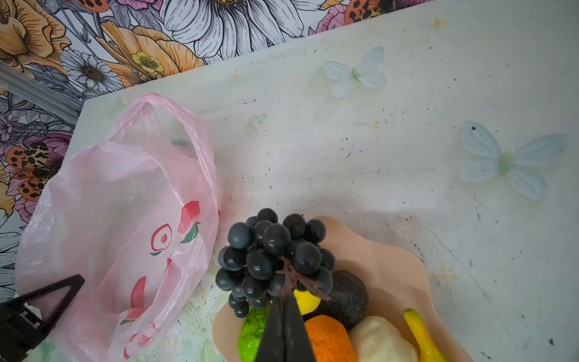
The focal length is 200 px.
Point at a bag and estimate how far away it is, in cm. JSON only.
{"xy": [121, 227], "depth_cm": 41.8}
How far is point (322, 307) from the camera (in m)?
0.220
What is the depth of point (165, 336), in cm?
32.4
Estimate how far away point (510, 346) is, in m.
0.210
